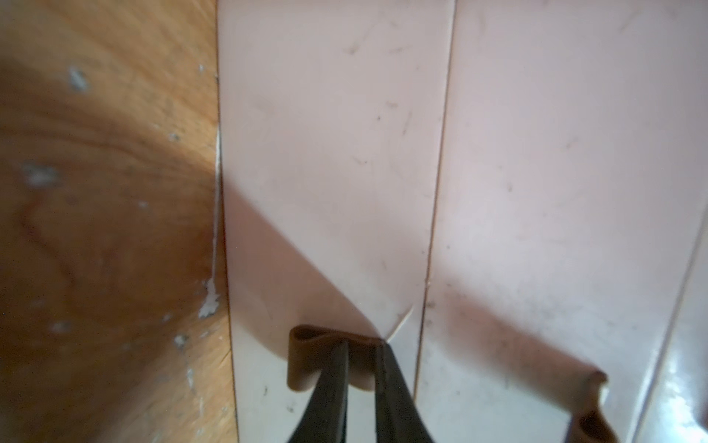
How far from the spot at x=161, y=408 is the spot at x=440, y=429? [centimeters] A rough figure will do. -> 10 cm
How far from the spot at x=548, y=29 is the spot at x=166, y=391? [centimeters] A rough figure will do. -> 14 cm
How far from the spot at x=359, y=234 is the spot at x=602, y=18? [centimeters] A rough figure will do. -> 8 cm
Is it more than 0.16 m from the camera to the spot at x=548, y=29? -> nope
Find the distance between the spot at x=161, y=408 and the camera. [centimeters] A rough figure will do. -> 7 cm
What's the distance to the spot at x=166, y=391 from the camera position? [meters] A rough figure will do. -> 0.07 m
